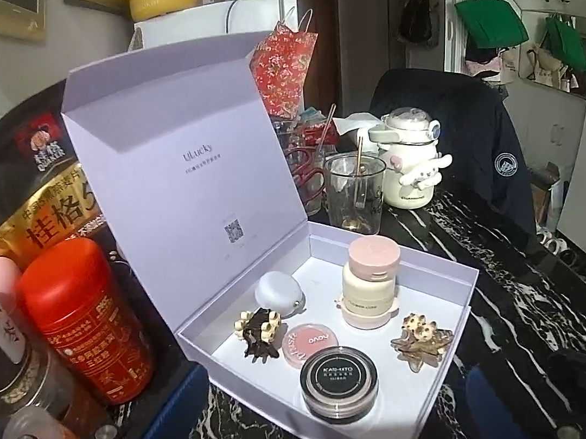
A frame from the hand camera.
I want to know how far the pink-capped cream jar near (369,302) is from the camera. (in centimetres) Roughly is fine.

33 centimetres

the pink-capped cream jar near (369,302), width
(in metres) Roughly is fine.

0.05 metres

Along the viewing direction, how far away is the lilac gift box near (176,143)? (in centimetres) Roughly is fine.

27 centimetres

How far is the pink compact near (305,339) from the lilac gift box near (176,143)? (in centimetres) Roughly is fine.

23 centimetres

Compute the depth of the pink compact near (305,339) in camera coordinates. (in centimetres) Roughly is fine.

33 centimetres

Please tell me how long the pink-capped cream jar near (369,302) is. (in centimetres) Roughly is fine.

10 centimetres

